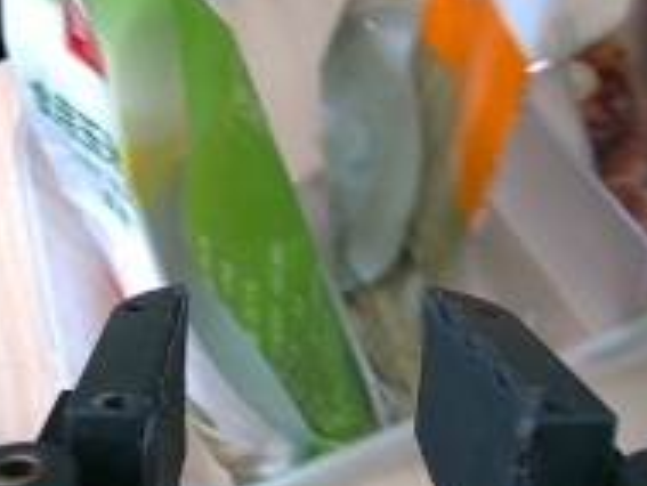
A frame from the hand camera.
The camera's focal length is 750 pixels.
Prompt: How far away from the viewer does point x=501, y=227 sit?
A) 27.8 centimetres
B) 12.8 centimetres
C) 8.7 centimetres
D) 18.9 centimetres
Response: A

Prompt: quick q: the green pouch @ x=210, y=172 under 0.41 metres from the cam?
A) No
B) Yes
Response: B

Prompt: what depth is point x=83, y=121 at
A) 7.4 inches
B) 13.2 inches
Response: A

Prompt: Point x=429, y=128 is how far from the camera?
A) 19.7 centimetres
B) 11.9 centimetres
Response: A

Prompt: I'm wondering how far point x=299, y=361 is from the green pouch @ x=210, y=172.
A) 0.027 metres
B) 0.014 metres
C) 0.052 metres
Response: C

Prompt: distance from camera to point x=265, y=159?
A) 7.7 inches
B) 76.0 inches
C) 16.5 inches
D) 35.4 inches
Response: A

